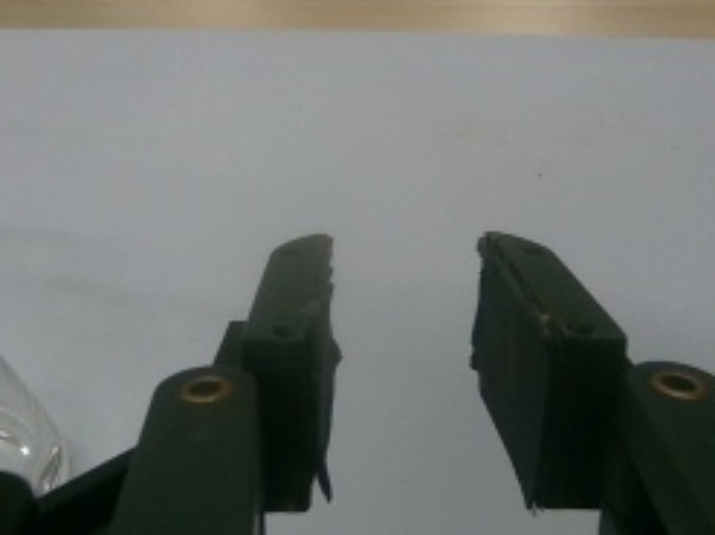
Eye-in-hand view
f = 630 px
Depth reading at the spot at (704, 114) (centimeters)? around 26.4 cm
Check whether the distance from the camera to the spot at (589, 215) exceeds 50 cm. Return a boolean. false
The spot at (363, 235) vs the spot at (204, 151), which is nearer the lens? the spot at (363, 235)
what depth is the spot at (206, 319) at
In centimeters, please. around 22.5 cm
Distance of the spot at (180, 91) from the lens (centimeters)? around 33.4 cm
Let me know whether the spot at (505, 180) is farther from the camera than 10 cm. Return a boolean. true
